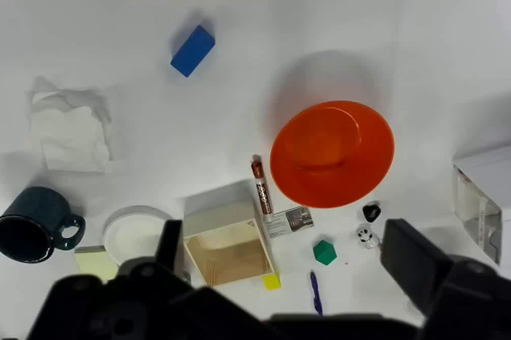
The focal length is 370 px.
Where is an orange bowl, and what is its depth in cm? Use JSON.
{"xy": [333, 154], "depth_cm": 59.5}
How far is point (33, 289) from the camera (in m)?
0.810
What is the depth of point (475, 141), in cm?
58.3
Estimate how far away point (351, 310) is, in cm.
81.5
